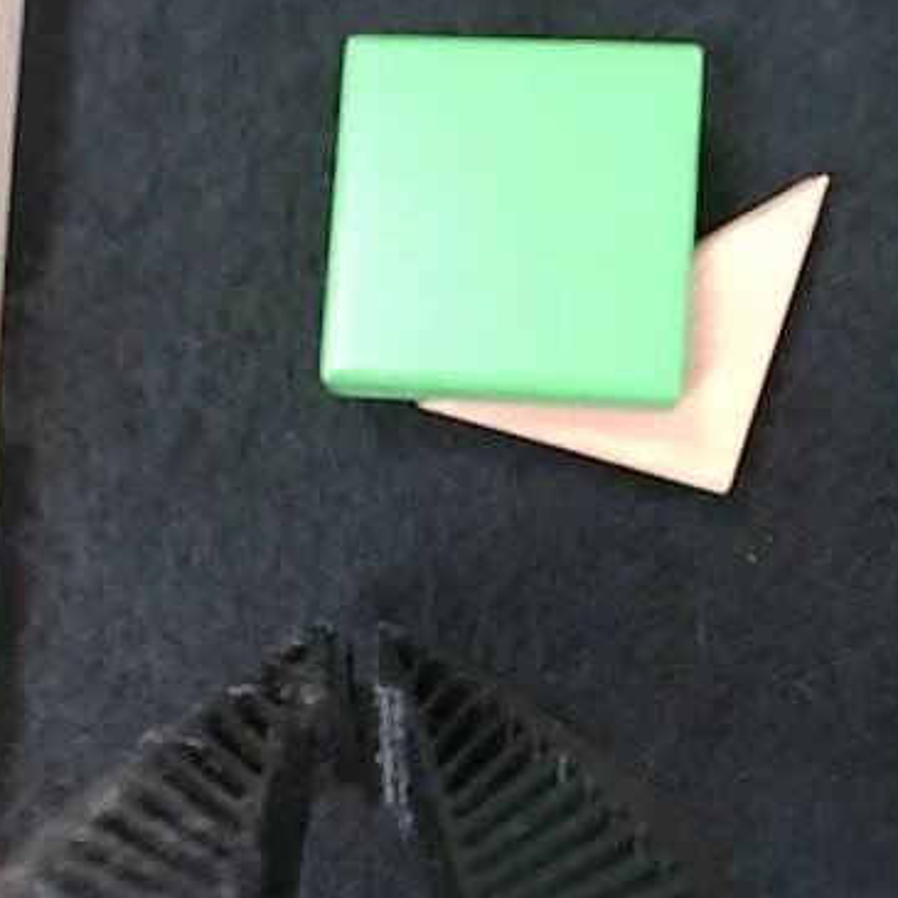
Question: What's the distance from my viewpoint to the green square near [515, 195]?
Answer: Estimated at 10.7 cm.

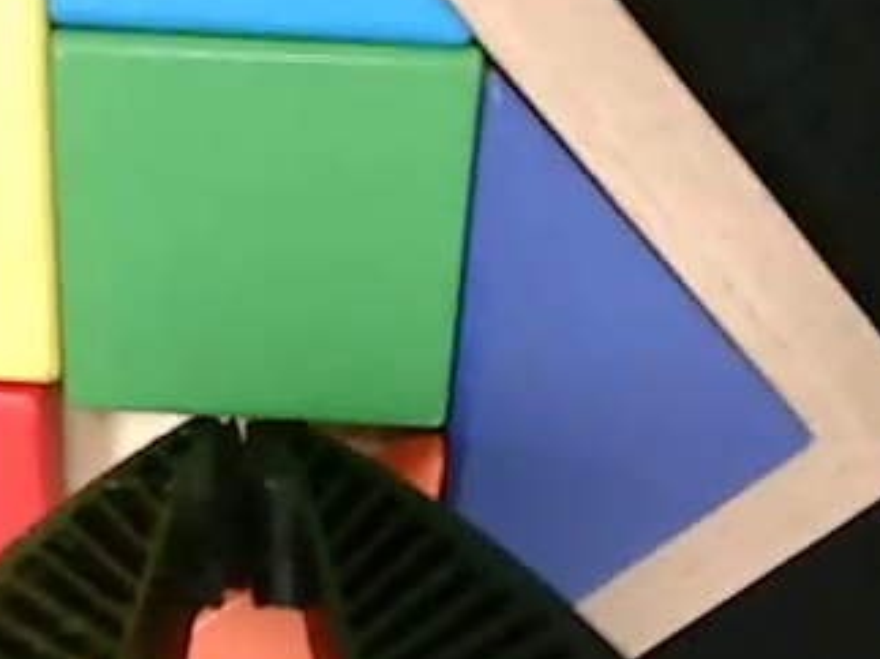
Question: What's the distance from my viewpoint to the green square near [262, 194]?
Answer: Estimated at 11.2 cm.

